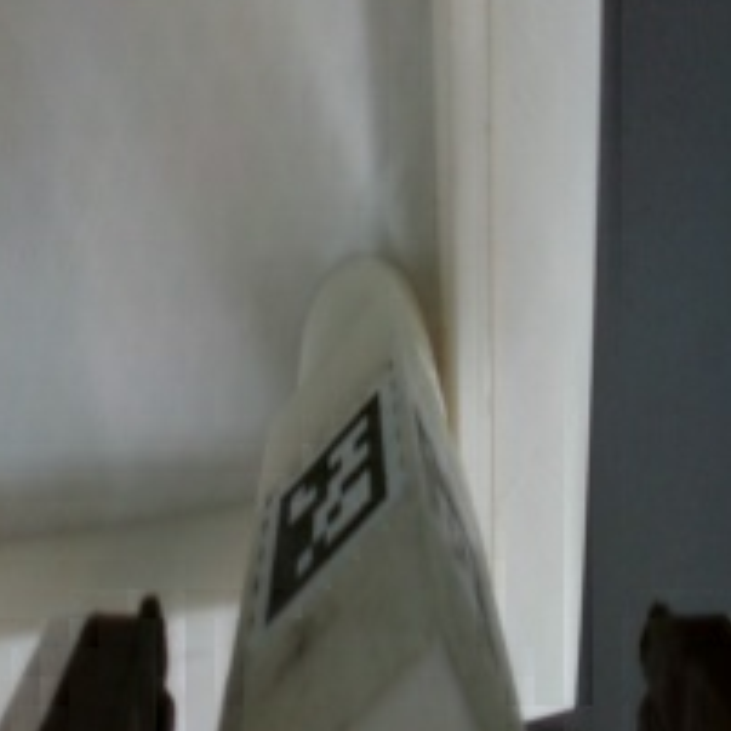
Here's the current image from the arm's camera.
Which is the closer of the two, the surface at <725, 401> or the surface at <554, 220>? The surface at <554, 220>, it seems.
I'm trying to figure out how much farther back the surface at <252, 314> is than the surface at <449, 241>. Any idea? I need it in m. By about 0.023 m.
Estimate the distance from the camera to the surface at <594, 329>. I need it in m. About 0.149 m from the camera.
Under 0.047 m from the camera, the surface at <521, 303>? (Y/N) N
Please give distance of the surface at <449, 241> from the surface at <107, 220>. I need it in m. Around 0.080 m, point to point.
